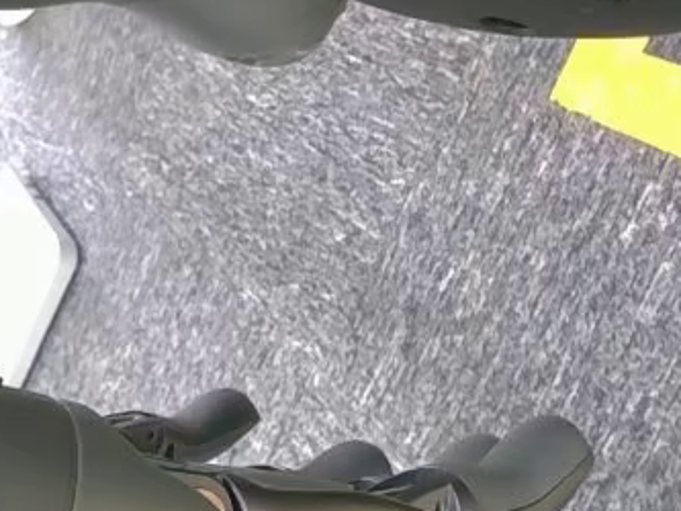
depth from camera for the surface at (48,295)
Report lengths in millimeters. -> 1331 millimeters
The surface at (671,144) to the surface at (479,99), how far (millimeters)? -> 206 millimeters
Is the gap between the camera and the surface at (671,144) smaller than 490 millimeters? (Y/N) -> N
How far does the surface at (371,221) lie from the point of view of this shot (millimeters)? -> 920 millimeters
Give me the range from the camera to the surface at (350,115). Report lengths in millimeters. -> 973 millimeters
